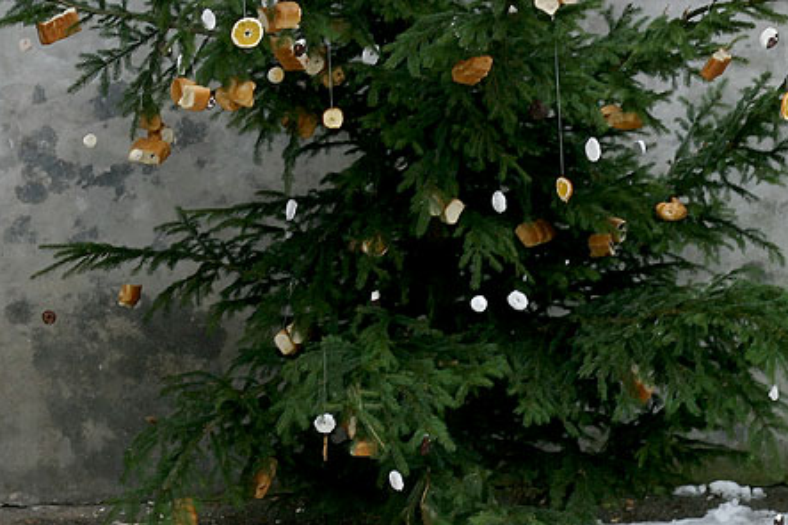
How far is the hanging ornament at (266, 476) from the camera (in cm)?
896.9
